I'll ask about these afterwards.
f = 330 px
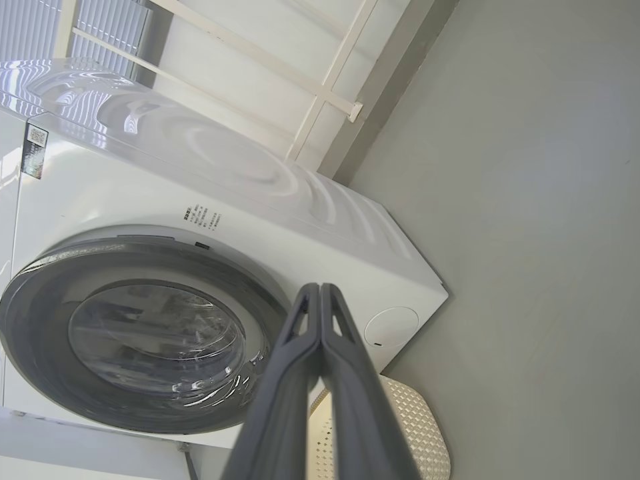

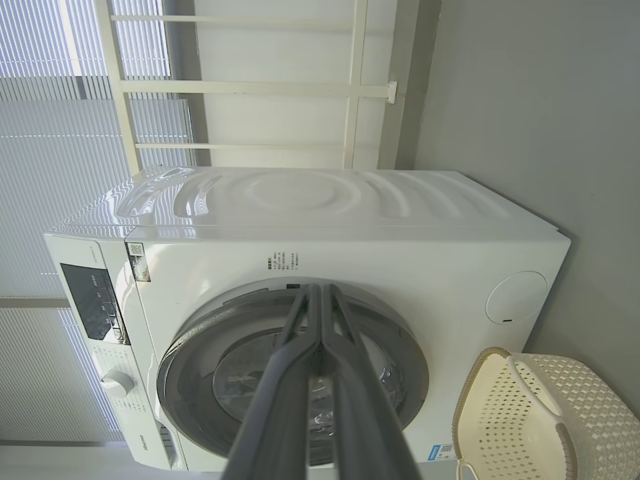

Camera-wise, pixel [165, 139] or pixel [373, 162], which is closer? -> pixel [165, 139]
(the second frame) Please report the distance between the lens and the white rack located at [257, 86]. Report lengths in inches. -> around 40.8 inches
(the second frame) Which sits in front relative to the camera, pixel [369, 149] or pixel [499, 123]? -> pixel [499, 123]
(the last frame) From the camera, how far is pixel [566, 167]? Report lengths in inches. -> around 21.4 inches
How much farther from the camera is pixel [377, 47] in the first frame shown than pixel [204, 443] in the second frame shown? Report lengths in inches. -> 23.7 inches
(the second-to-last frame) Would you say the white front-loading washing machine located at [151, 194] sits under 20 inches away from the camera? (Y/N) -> Y
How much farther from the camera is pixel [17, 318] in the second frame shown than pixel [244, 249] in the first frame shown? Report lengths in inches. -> 29.0 inches
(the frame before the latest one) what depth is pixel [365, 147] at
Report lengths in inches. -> around 45.7 inches
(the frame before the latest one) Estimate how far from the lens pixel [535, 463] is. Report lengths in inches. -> around 15.9 inches
